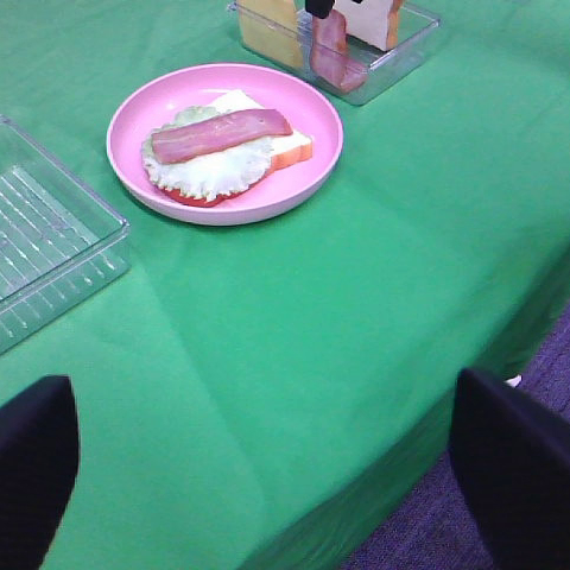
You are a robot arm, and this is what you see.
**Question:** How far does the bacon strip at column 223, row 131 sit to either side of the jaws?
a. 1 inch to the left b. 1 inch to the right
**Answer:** a

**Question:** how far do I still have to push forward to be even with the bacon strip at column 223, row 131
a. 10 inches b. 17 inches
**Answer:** b

